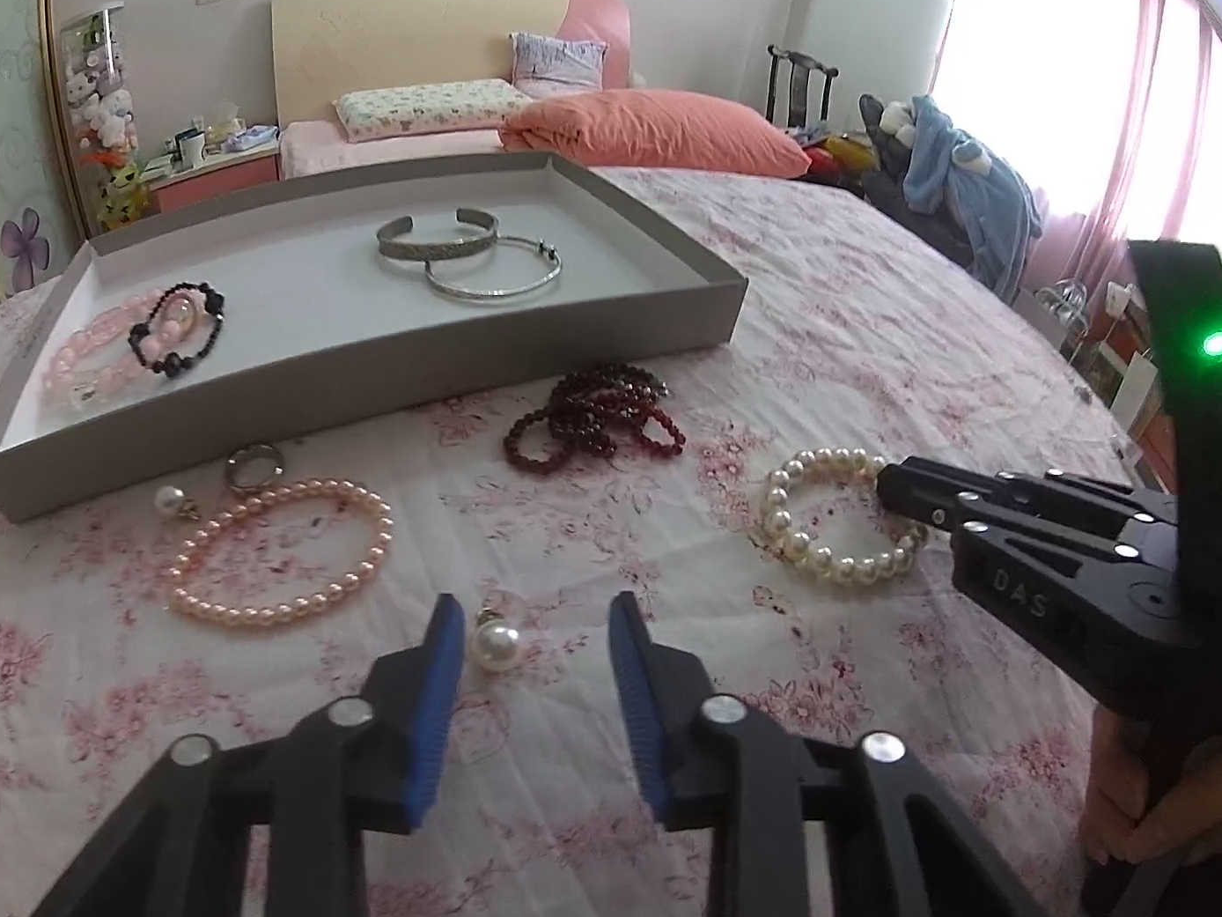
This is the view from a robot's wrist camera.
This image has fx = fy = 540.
If the pink nightstand located at (219, 175) and the pearl earring located at (497, 648) swapped places, on which side of the pink nightstand located at (219, 175) would the pearl earring located at (497, 648) then be in the image, left or right?
A: left
B: right
A
Which half of the photo should I crop off to remove the silver cuff located at (400, 250), left or right?
A: left
B: right
A
If the image is split into two equal columns numbered 0 and 1 from the right, which holds the pink nightstand located at (219, 175), column 0 or column 1?
A: column 0
B: column 1
B
If a crop mistakenly cut the silver cuff located at (400, 250) out of the photo, which half was removed, right or left?
A: left
B: right
A
